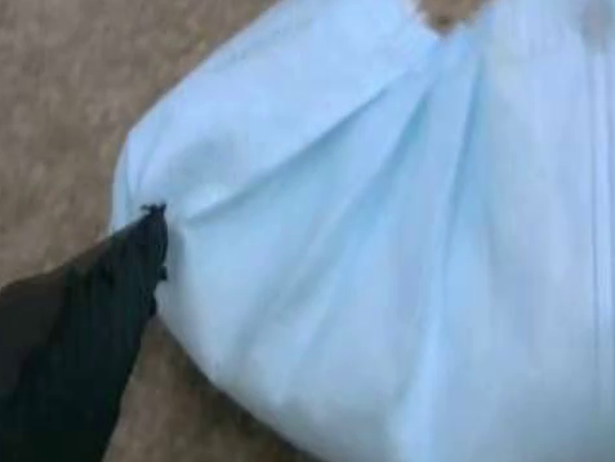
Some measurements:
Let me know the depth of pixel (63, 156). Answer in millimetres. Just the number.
175

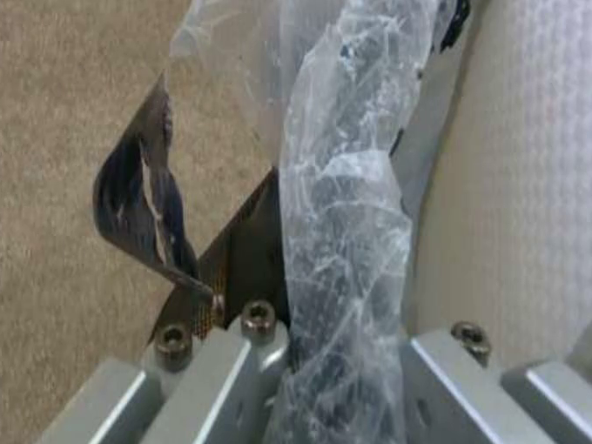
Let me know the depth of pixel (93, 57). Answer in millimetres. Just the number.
480

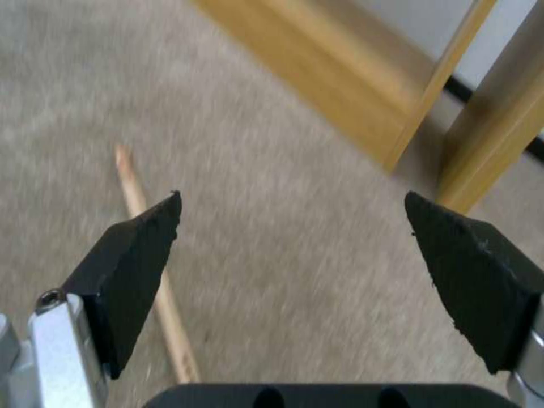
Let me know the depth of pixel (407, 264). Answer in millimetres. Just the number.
391

